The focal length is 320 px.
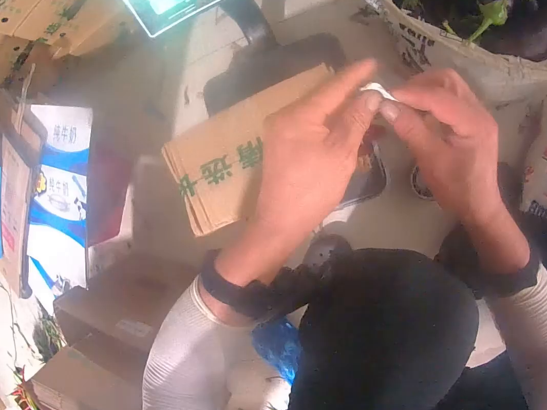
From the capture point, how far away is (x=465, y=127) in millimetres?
191

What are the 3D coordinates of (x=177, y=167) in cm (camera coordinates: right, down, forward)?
(-14.2, -5.3, 45.0)

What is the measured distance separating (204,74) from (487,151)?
680 millimetres

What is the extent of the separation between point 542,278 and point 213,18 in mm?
828

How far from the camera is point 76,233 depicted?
563mm

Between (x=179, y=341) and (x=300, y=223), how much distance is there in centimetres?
16.3

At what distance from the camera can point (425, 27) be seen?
0.364m

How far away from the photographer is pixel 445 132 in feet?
0.665

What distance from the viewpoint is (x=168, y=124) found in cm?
75.9

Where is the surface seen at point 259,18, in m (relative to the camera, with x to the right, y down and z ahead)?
(-0.040, -0.383, 0.572)

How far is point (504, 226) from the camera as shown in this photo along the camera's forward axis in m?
0.209

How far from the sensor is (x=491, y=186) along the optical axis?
0.650 feet

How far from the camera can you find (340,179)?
22.2 cm

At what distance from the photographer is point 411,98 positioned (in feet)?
0.682

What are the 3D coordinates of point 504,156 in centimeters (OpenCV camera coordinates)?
(53.4, -11.2, 58.8)
